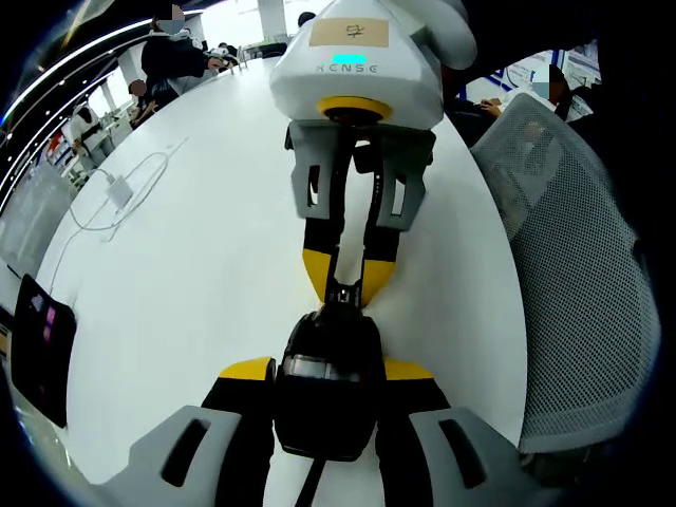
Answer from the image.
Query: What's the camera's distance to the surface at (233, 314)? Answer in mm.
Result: 185 millimetres
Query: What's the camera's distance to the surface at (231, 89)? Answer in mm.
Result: 621 millimetres
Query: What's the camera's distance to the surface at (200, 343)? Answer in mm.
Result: 170 millimetres
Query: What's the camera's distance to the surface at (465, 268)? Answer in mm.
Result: 197 millimetres
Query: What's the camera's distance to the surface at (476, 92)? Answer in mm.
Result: 1947 millimetres
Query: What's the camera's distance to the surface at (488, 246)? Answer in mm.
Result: 207 millimetres
